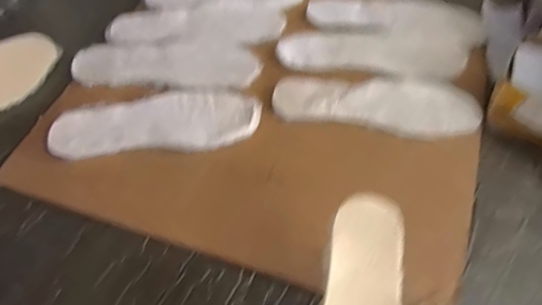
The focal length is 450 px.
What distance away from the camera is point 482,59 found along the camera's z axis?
691mm

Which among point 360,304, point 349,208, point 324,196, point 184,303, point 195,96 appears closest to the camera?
point 360,304

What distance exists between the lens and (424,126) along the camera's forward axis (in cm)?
61.4

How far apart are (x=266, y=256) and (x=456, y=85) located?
0.36 metres

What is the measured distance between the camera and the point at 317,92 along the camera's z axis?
0.66 m

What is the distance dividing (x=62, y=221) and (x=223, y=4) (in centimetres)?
43.0

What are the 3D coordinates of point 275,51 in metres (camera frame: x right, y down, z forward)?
(0.007, -0.156, 0.705)

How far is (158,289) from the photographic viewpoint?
1.701 ft

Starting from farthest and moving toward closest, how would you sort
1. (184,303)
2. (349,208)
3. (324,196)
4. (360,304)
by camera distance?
(324,196) → (184,303) → (349,208) → (360,304)

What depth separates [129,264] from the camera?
53.8cm

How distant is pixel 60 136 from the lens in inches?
24.42

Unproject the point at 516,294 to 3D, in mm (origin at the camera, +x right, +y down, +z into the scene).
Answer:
(272, 157, 504)

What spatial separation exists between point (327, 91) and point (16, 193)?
1.460 feet

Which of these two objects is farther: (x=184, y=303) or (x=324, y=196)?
(x=324, y=196)

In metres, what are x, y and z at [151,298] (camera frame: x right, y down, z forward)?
(-0.135, 0.164, 0.512)

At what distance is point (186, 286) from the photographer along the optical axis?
519 millimetres

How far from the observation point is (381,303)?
0.41 m

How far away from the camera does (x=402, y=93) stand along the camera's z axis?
64.5cm

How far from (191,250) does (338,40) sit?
393mm

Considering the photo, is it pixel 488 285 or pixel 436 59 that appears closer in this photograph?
pixel 488 285

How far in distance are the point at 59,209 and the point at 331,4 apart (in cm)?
52.8

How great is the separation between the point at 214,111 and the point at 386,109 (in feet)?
0.79

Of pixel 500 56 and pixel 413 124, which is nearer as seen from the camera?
pixel 413 124
